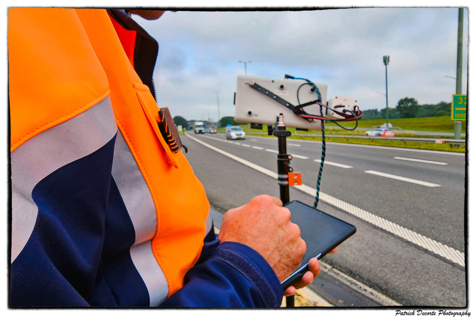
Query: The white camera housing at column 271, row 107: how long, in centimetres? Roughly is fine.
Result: 30 cm.
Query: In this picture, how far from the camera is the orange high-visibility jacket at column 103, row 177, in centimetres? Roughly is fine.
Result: 42 cm.
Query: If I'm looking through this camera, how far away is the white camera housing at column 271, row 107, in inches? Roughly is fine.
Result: 40 in.
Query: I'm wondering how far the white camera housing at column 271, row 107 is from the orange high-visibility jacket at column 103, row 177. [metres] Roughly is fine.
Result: 0.71 m.
